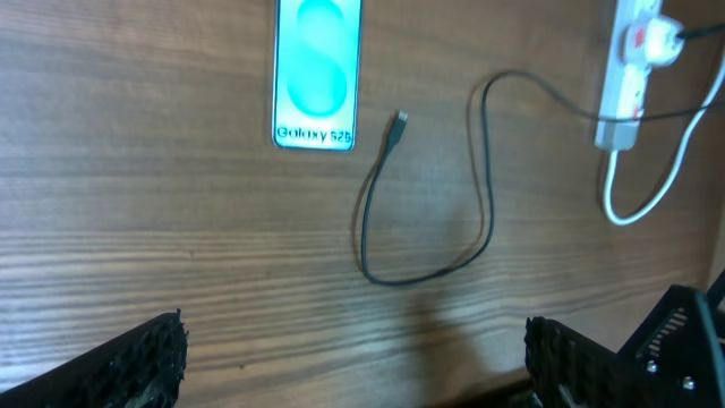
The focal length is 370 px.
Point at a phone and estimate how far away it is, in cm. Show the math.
Position in the image: (318, 23)
Opposite edges: (275, 72), (358, 75)
Size in the image = √((358 − 275)² + (75 − 72)²) = 83 px
Real size ≈ 6.9 cm
Depth = focal length × real size / size in the image = 370 × 6.9 / 83 = 30.8 cm
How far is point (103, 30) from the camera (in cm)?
23.7
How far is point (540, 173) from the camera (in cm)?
44.7
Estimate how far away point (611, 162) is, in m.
0.492
